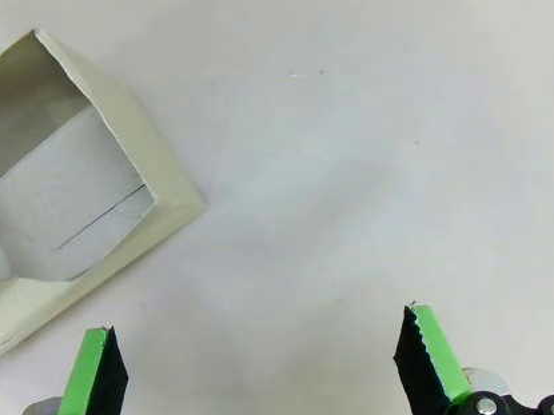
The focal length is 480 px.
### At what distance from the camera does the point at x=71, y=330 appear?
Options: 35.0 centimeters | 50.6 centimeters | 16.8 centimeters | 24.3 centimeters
24.3 centimeters

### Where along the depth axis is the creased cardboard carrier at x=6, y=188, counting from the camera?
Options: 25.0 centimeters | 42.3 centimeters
25.0 centimeters

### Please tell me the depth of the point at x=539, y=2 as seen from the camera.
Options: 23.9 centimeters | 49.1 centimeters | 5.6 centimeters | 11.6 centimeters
23.9 centimeters

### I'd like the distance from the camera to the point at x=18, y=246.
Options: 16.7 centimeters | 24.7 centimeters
24.7 centimeters

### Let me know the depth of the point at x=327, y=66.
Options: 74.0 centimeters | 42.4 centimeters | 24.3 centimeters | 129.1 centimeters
24.3 centimeters

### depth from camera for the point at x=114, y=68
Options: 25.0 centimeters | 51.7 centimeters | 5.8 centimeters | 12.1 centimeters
25.0 centimeters

